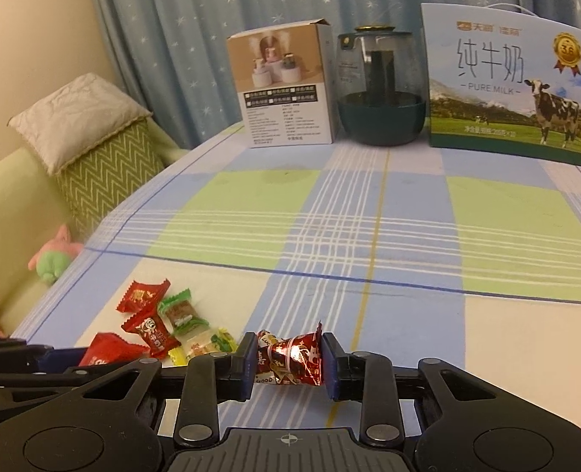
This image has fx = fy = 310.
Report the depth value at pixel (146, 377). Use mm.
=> Depth: 75 mm.
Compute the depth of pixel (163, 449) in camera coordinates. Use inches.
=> Around 1.9 in.
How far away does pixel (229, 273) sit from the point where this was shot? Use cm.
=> That's 26.7 cm.
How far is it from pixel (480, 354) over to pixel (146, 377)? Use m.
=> Approximately 0.183 m.
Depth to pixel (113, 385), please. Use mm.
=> Roughly 71 mm.
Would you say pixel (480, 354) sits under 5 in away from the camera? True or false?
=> False
